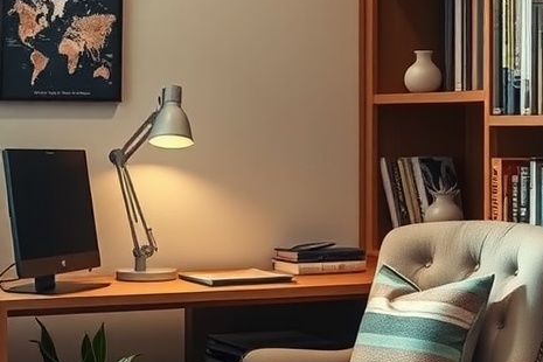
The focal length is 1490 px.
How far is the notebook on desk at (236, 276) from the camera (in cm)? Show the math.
Endpoints: (180, 279), (291, 274)
Actual size ≈ 30.7 cm
Apparent size = √((291 − 180)² + (279 − 274)²) = 111 px
Distance = focal length × actual size ÷ apparent size = 1490 × 30.7 ÷ 111 = 412.1 cm
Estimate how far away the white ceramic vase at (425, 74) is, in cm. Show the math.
Endpoints: (422, 49), (422, 93)
Actual size ≈ 13.5 cm
Apparent size = 93 − 49 = 44 px
Distance = focal length × actual size ÷ apparent size = 1490 × 13.5 ÷ 44 = 457.2 cm
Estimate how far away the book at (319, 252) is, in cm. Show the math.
Endpoints: (274, 254), (363, 250)
Actual size ≈ 26.3 cm
Apparent size = √((363 − 274)² + (254 − 250)²) = 89 px
Distance = focal length × actual size ÷ apparent size = 1490 × 26.3 ÷ 89 = 440.3 cm
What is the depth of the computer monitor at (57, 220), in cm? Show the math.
Endpoints: (34, 149), (52, 293)
Actual size ≈ 38.5 cm
Apparent size = √((52 − 34)² + (293 − 149)²) = 145 px
Distance = focal length × actual size ÷ apparent size = 1490 × 38.5 ÷ 145 = 395.6 cm
